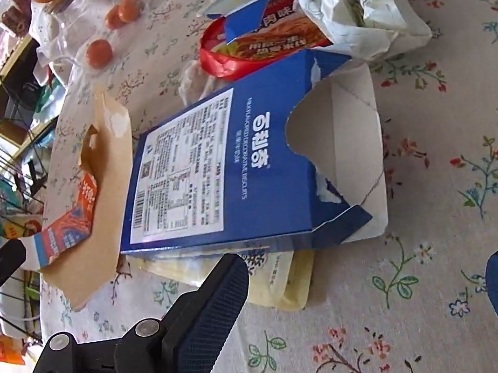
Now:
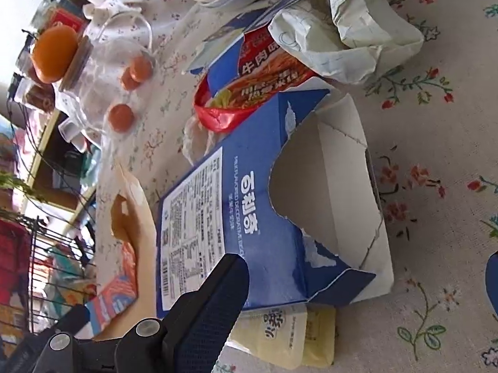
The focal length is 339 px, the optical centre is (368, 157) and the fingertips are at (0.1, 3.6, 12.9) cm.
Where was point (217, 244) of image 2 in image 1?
[215, 176]
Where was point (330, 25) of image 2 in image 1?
[351, 5]
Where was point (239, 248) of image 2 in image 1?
[242, 181]
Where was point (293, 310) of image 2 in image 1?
[278, 250]
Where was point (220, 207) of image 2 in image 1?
[224, 142]
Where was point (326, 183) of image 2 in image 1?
[332, 134]
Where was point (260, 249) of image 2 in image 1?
[268, 182]
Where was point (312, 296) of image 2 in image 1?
[318, 226]
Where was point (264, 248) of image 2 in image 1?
[272, 181]
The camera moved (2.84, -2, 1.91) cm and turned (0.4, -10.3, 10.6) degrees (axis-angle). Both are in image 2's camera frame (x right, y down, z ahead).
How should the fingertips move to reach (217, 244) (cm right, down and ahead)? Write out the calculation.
In image 1: (215, 176)
Lens distortion: significant, but it mostly cancels in the depth
Corrected for the turn = (215, 176) rotated by (-0.4, 10.3, -10.6) degrees = (289, 198)
Disparity in x = 289 − 217 = 72 px
Pixels from centre = 289 − 368 = -79 px
Depth = (focal length × move right − pixels from centre × move ahead) / disparity = (339 × 2.84 − (-79) × 1.91) / 72 = (962.76 − (-150.89)) / 72 = 1113.65 / 72 = 15.5 cm
Right of the camera ≈ -7.6 cm
Down from the camera ≈ 4.3 cm
Offset = (right, down, depth) − fingertips = (-7.6, 4.3, 15.5) − (0.1, 3.6, 12.9) = (-7.7, 0.7, 2.6) cm
Between the fingers? no
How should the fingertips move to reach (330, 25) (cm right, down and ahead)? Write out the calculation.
In image 1: (351, 5)
Lens distortion: significant, but it mostly cancels in the depth
Corrected for the turn = (351, 5) rotated by (-0.4, 10.3, -10.6) degrees = (384, 8)
Disparity in x = 384 − 330 = 54 px
Pixels from centre = 384 − 368 = 16 px
Depth = (focal length × move right − pixels from centre × move ahead) / disparity = (339 × 2.84 − 16 × 1.91) / 54 = (962.76 − 30.56) / 54 = 932.2 / 54 = 17.3 cm
Right of the camera ≈ -2.1 cm
Down from the camera ≈ -7.2 cm
Offset = (right, down, depth) − fingertips = (-2.1, -7.2, 17.3) − (0.1, 3.6, 12.9) = (-2.2, -10.8, 4.4) cm
Between the fingers? no
